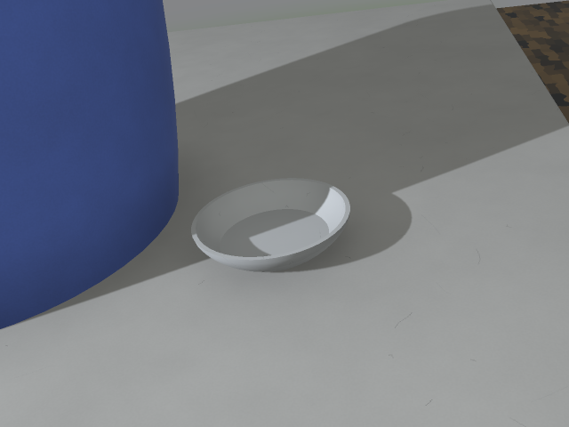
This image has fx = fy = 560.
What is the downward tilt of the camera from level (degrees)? 29
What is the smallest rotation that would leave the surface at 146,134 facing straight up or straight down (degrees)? 82
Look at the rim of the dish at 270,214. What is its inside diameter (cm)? 6.9
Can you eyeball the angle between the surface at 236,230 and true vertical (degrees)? 90
